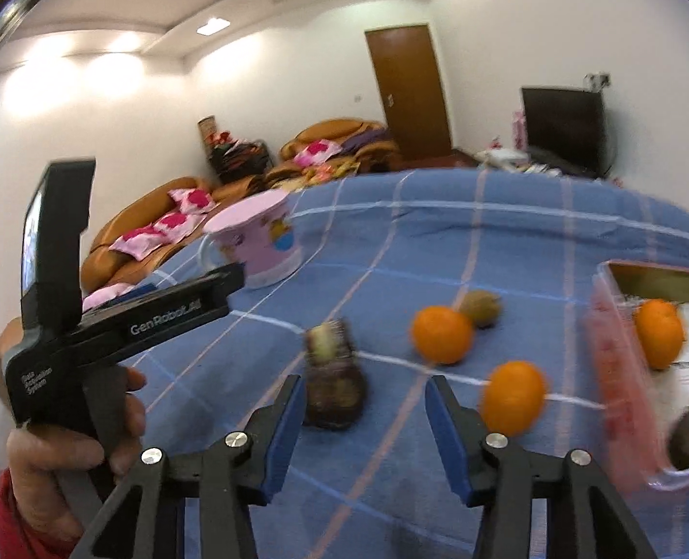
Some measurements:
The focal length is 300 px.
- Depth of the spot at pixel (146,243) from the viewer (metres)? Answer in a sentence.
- It's roughly 1.86 meters from the lens.
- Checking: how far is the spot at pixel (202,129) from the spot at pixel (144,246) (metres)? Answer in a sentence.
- I'd say 2.85 meters.
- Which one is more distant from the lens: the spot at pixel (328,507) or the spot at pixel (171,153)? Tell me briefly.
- Probably the spot at pixel (171,153).
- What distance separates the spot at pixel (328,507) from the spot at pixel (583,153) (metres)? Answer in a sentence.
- It comes to 1.70 meters.
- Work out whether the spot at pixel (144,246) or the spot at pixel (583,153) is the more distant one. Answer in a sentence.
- The spot at pixel (144,246) is deeper.
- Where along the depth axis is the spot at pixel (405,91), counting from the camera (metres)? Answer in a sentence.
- That's 3.45 meters.
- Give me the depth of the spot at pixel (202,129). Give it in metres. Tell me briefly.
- Roughly 3.73 meters.
